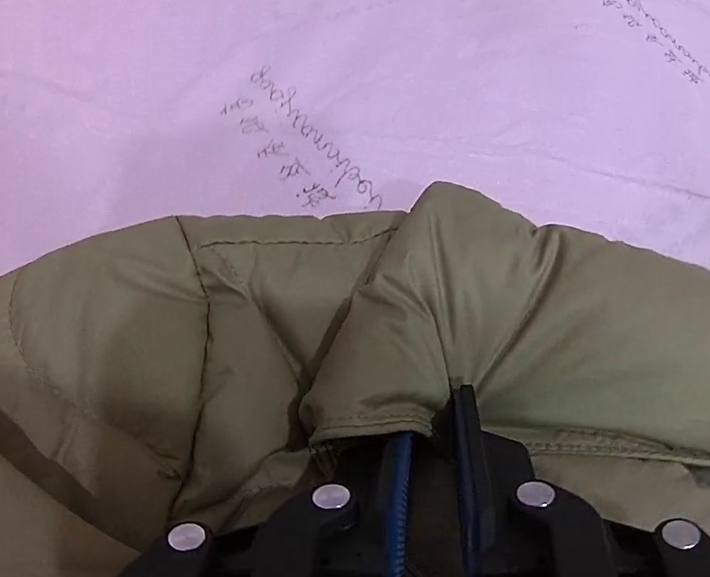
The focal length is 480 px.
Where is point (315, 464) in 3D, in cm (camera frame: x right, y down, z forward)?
(-1.0, 4.1, 10.7)

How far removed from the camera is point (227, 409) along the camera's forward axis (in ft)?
0.38

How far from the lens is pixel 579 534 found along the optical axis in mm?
59

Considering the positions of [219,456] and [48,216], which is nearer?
[219,456]

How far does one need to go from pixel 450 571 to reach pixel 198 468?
66 mm

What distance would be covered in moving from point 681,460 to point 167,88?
244 mm

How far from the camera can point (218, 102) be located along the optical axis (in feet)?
0.63

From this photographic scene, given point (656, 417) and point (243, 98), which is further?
point (243, 98)

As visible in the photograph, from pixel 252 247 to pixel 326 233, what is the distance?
23 millimetres

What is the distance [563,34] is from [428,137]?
118 millimetres

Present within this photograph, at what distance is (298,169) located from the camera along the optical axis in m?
0.17

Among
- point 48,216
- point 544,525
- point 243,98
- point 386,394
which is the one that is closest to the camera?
point 544,525

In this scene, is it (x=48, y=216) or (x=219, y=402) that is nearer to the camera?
(x=219, y=402)

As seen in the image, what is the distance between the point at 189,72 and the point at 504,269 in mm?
174

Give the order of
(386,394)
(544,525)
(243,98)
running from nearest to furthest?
1. (544,525)
2. (386,394)
3. (243,98)

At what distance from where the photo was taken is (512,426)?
113 mm

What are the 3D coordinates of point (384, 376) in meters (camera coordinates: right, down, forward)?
(0.006, 0.019, 0.102)

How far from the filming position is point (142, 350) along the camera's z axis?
0.379 feet

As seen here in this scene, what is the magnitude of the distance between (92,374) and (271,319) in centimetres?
5.2

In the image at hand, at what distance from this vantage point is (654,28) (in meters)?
0.22

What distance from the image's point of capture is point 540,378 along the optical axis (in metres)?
0.11

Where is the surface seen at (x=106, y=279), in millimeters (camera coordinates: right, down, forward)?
(-71, -2, 121)

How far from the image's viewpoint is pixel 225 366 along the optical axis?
0.12 m
